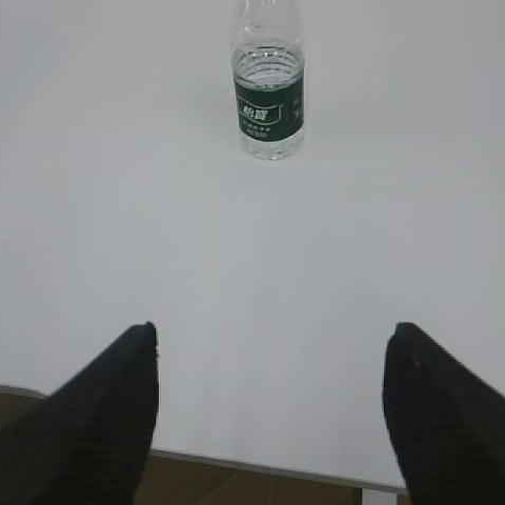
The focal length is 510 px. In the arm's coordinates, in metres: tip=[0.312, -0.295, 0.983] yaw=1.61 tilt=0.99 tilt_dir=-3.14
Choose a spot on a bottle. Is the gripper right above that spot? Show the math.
Bottle: at (266, 32)
Spot straight below the gripper: (244, 476)
Gap right in the picture ~ 0.012 m
Gap up in the picture ~ 0.288 m
Picture right, in the arm's axes = (cos(yaw), sin(yaw)) = (cos(1.61), sin(1.61)) = (-0.039, 0.999)
Picture up, in the arm's axes = (-sin(yaw), cos(yaw)) = (-0.999, -0.039)
Move = gap right * picture right + gap up * picture up = 0.012 * (-0.039, 0.999) + 0.288 * (-0.999, -0.039) = (-0.288, 0.001) m
Target = tip + move = (0.312, -0.295) + (-0.288, 0.001) = (0.024, -0.294) m
Distance to move = sqrt((-0.288)**2 + 0.001**2) = 0.288 m
Lined up (within 0.02 m)? 0.288 >= 0.02, so no
